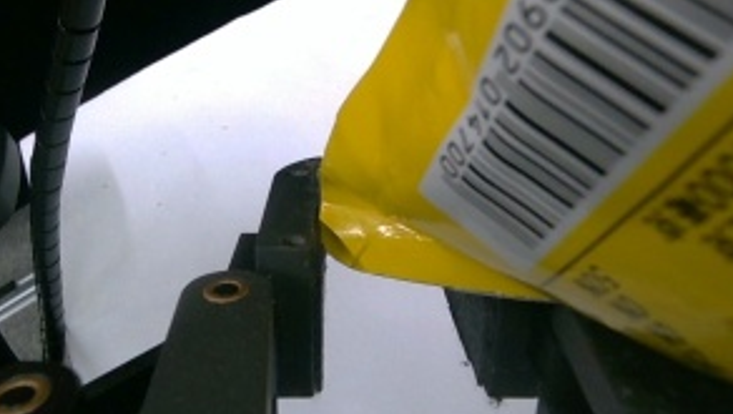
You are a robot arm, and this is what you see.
Estimate depth: point (x=370, y=1). Report lengths in meters. Roughly is fine. Number only. -> 0.38
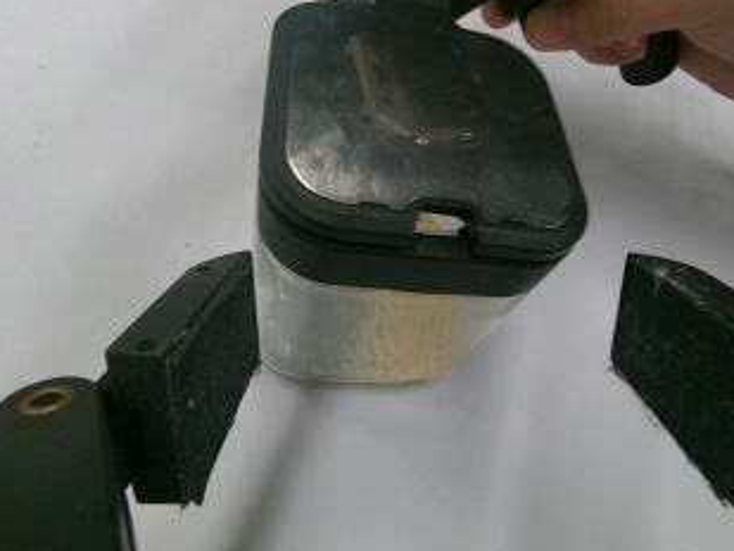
Estimate depth: point (x=592, y=27). Report lengths in meters. Roughly is fine. Number only. -> 0.18
